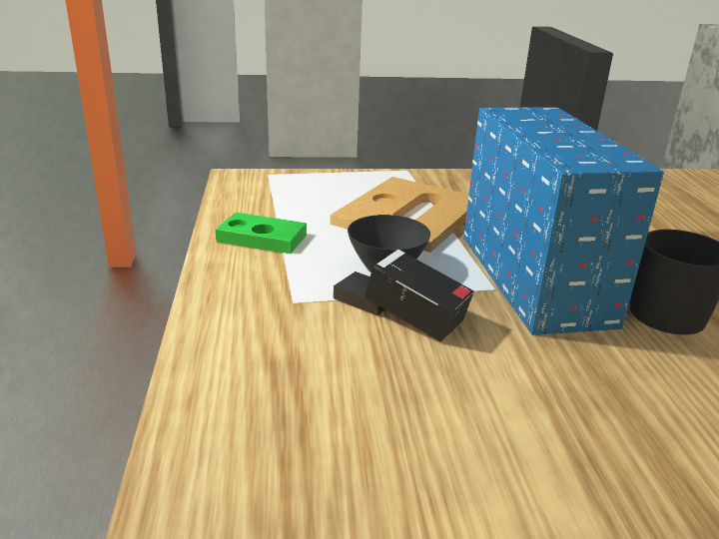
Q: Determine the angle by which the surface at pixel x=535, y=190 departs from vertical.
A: 0 degrees.
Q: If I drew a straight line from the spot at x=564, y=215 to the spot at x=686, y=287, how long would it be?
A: 163 mm.
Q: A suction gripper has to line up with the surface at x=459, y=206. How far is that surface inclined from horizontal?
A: 0 degrees.
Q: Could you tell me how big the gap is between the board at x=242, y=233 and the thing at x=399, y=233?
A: 81 mm.
